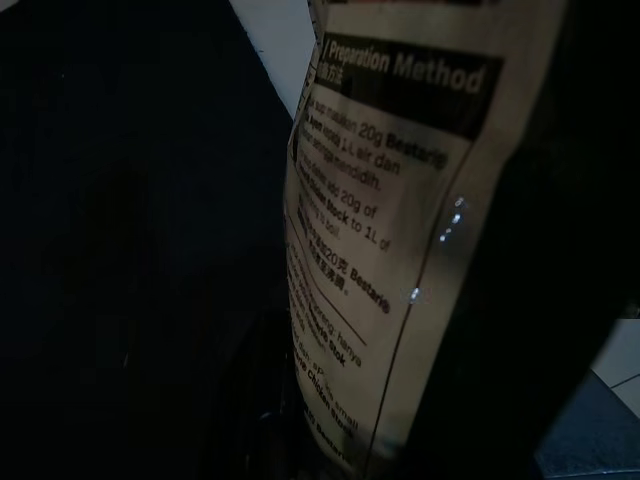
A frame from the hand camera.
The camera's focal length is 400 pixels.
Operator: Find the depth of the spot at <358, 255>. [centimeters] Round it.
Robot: 6 centimeters
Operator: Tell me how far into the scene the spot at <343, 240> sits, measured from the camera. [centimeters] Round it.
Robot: 6 centimeters
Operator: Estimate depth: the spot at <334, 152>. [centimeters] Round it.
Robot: 6 centimeters
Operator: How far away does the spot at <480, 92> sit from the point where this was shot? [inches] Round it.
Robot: 2 inches
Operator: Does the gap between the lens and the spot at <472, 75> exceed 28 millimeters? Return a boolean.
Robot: true
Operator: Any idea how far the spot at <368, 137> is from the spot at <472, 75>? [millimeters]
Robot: 16 millimeters
